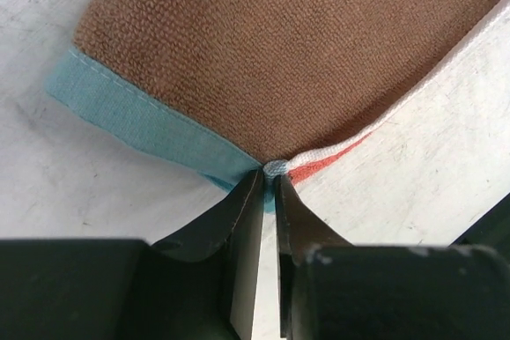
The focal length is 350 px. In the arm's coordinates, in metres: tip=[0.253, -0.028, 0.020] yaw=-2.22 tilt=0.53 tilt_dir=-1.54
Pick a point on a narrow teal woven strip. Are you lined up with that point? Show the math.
Narrow teal woven strip: pixel (85, 85)
Spot straight below the gripper: (264, 174)
Error right in the image ~ -0.058 m
Error up in the image ~ 0.051 m
Image right, in the arm's axes = (cos(yaw), sin(yaw)) = (cos(-2.22), sin(-2.22)) = (-0.605, -0.797)
Image up, in the arm's axes = (-sin(yaw), cos(yaw)) = (0.797, -0.605)
Move = error right * image right + error up * image up = -0.058 * (-0.605, -0.797) + 0.051 * (0.797, -0.605) = (0.076, 0.015) m
Goal = tip + move = (0.253, -0.028) + (0.076, 0.015) = (0.329, -0.013) m
Distance to move = sqrt(0.076**2 + 0.015**2) = 0.077 m
Lined up (within 0.02 m)? 0.077 >= 0.02, so no
